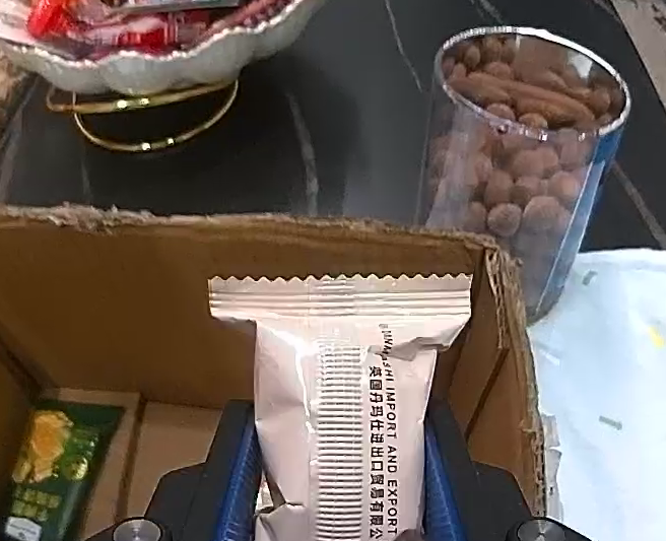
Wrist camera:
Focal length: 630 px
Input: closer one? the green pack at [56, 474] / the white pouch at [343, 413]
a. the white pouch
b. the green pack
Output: a.
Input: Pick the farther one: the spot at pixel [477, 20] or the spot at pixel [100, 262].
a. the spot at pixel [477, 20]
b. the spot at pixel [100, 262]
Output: a.
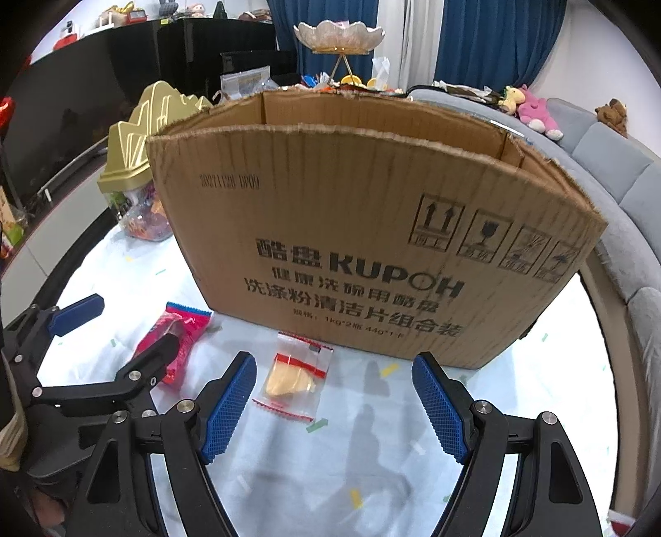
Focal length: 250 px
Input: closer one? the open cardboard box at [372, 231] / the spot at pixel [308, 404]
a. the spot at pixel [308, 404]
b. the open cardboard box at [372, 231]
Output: b.
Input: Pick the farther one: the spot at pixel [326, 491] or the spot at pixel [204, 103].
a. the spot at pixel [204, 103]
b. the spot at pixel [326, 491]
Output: a.
